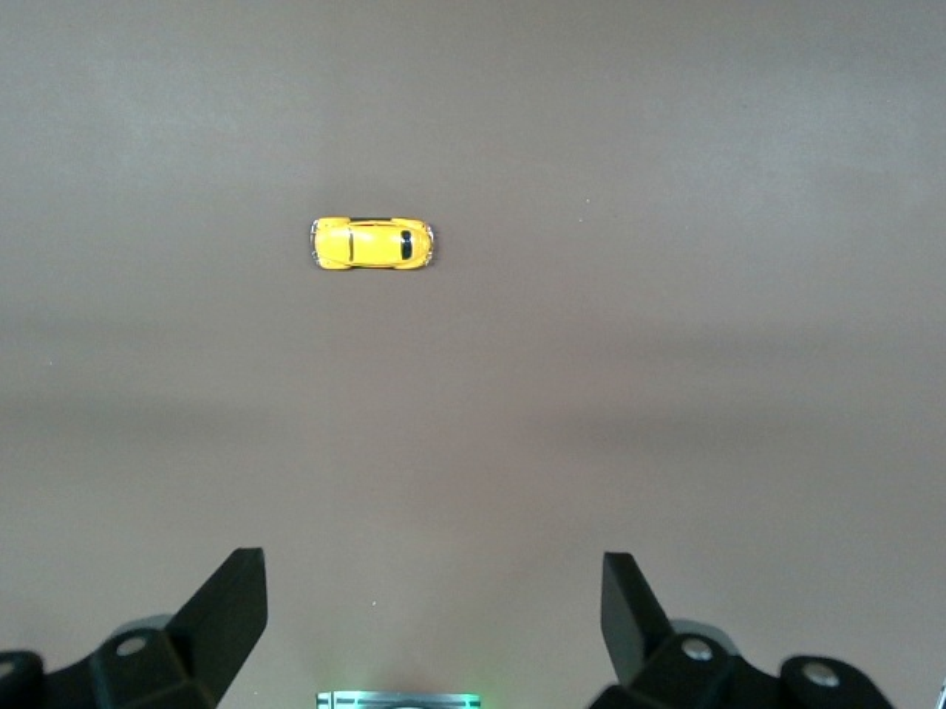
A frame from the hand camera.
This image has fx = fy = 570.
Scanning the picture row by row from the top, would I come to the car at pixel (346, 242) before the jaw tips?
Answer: yes
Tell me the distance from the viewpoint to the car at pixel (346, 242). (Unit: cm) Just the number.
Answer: 51.0
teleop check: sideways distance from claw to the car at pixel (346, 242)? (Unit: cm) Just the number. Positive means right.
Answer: -10.2
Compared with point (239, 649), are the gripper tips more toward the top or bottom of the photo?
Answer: top
